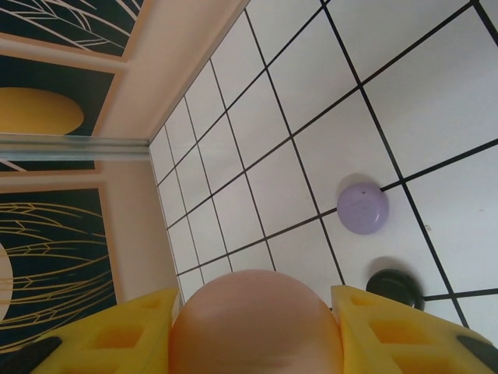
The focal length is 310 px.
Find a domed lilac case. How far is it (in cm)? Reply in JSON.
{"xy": [362, 209], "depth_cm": 28.0}
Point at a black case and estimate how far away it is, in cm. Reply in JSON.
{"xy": [395, 287], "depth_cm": 26.4}
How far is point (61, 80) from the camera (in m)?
0.499
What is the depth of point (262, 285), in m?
0.082
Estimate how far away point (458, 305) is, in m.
0.242
